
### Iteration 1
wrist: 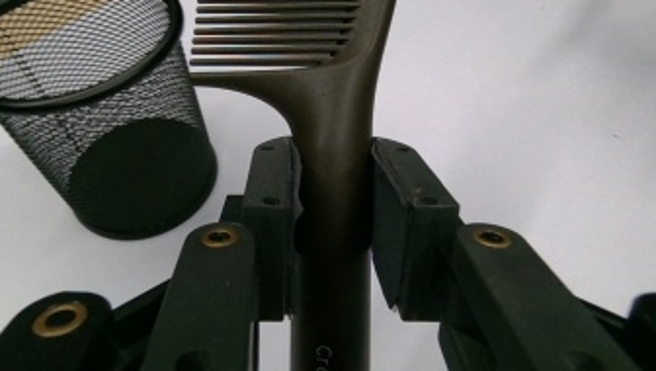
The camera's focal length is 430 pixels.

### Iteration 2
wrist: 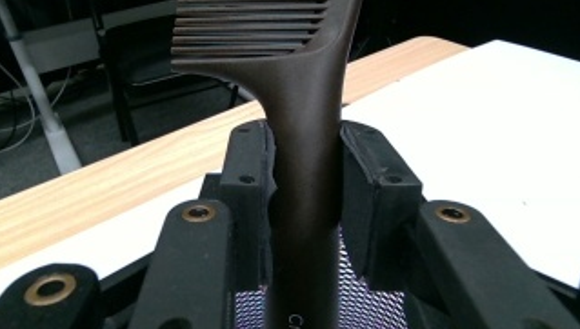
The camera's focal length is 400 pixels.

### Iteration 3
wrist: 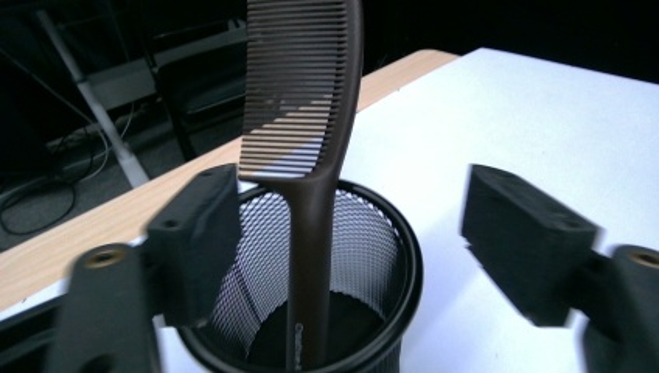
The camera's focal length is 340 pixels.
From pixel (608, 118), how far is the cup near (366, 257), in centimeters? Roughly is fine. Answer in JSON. {"estimate_cm": 33}
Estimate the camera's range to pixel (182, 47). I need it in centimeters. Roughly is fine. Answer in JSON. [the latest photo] {"estimate_cm": 133}
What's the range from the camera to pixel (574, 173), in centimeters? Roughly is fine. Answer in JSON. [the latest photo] {"estimate_cm": 29}
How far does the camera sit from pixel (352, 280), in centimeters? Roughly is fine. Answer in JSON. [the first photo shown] {"estimate_cm": 9}
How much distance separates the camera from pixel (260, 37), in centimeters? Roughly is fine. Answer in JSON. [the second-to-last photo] {"estimate_cm": 9}
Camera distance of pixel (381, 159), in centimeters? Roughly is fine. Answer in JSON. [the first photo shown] {"estimate_cm": 9}
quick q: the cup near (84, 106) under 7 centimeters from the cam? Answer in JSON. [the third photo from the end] {"estimate": false}
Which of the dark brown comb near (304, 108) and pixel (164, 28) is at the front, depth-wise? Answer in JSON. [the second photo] {"estimate": "dark brown comb near (304, 108)"}
